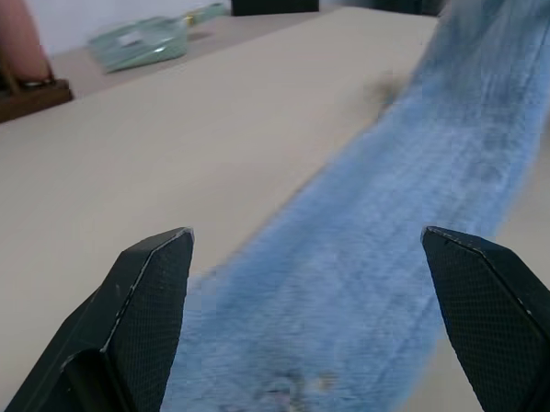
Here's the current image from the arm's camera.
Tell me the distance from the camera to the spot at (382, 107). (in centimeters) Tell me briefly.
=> Close to 33.5 cm.
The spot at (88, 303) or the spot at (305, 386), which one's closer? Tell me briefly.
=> It's the spot at (88, 303).
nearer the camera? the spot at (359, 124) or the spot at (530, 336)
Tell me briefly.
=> The nearer one is the spot at (530, 336).
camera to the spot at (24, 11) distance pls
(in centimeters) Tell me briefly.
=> Close to 35.2 cm.
